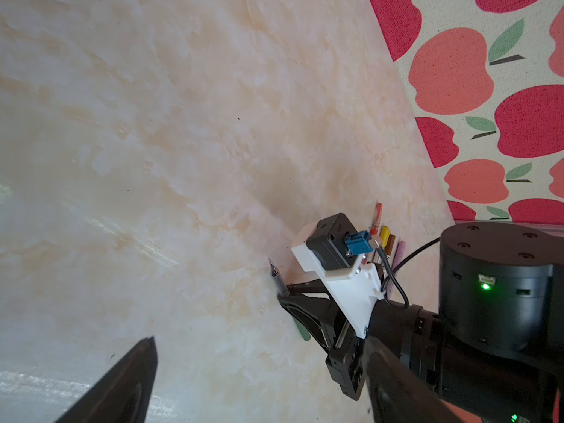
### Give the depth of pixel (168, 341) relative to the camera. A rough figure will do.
Roughly 211 mm

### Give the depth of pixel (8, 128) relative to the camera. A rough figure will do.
Roughly 135 mm

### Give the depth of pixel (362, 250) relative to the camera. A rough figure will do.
Roughly 209 mm

